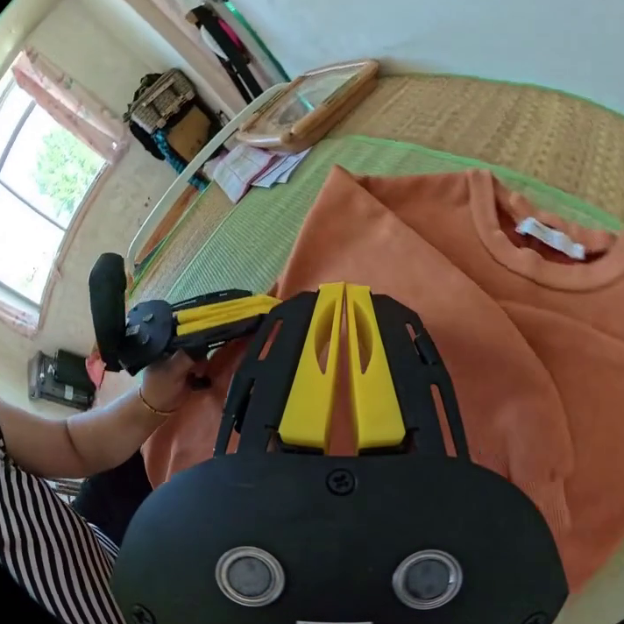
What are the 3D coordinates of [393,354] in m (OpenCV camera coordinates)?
(0.028, 0.015, 0.081)

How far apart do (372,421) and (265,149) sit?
0.700 meters

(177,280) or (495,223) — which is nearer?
(495,223)

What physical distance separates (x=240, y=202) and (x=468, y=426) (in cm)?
60.8

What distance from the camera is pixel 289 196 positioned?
43.9 cm

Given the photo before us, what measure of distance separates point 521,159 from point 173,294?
2.428 feet

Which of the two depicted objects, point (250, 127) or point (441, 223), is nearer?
point (441, 223)

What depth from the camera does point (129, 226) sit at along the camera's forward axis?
90.64 inches

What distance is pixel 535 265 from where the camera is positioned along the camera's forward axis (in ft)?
0.539

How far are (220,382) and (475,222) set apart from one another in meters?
0.401

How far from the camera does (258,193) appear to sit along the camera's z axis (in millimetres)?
515

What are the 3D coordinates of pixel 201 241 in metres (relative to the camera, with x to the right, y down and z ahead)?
(-0.292, -0.176, 0.593)

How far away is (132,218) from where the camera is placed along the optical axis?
226.7 centimetres

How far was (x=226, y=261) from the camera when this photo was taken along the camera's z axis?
483 millimetres

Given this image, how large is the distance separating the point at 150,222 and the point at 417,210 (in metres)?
0.852

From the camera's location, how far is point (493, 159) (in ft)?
0.746

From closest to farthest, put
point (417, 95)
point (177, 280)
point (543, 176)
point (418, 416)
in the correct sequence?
point (418, 416) < point (543, 176) < point (417, 95) < point (177, 280)

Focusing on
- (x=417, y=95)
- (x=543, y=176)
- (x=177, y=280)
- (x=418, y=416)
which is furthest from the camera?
(x=177, y=280)

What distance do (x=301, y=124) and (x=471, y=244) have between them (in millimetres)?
422

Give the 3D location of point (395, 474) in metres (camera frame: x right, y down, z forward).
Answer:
(0.018, 0.037, 0.047)

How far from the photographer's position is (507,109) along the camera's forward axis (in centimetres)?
22.4

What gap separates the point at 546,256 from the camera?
166 mm

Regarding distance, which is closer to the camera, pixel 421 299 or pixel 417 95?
pixel 421 299
